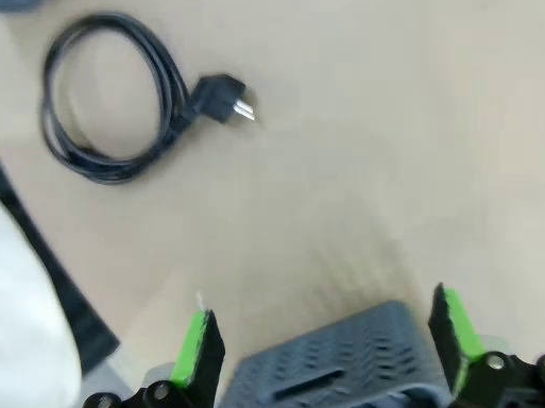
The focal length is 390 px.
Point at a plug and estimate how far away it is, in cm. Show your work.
Location: (217, 94)
Edge pixels: (218, 74), (218, 121)
Span in pixels = 121 - 74 = 47 px
Physical span ≈ 3.6 cm
Distance = focal length × physical span / span in pixels = 390 × 3.6 / 47 = 29.9 cm
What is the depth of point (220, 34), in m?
0.293
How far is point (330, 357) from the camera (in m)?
0.312
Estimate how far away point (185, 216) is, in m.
0.353
